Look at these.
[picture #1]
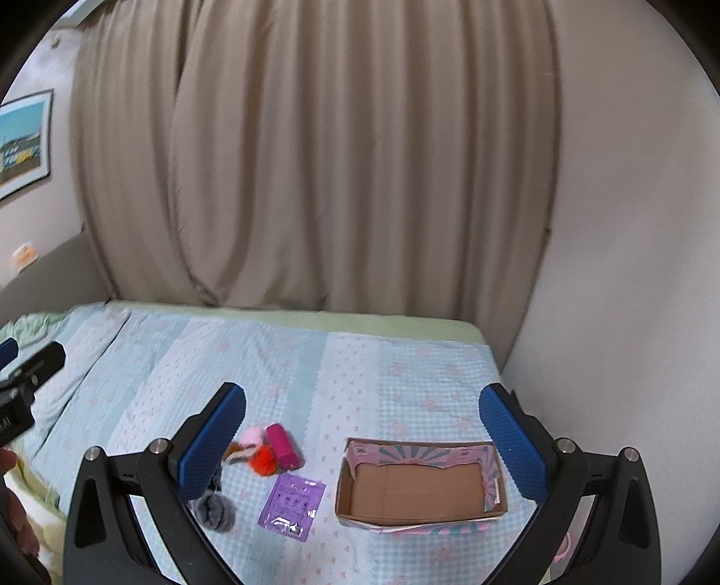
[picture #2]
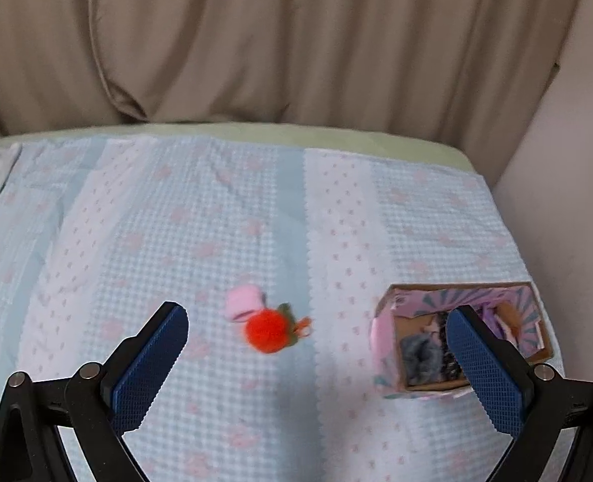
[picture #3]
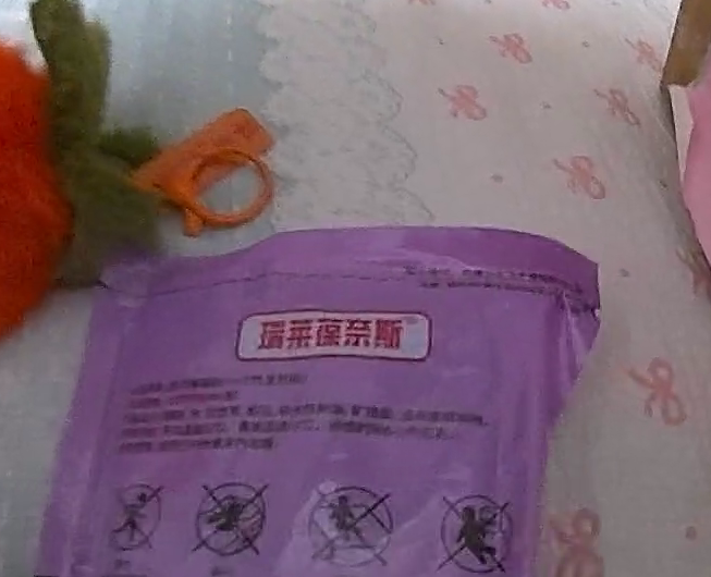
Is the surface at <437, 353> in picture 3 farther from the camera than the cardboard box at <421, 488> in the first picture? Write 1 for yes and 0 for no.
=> 0
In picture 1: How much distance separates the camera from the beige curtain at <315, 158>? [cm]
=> roughly 81.6 centimetres
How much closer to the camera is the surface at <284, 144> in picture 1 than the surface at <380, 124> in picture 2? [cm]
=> 11.7 centimetres
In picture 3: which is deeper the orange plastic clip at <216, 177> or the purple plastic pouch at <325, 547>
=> the orange plastic clip
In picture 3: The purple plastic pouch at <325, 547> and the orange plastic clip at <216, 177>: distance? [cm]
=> roughly 9.2 centimetres
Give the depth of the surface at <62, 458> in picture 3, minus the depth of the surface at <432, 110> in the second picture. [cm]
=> -72.7 centimetres
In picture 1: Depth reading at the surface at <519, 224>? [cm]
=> roughly 77.6 centimetres
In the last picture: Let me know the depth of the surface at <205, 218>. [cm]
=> roughly 14.5 centimetres
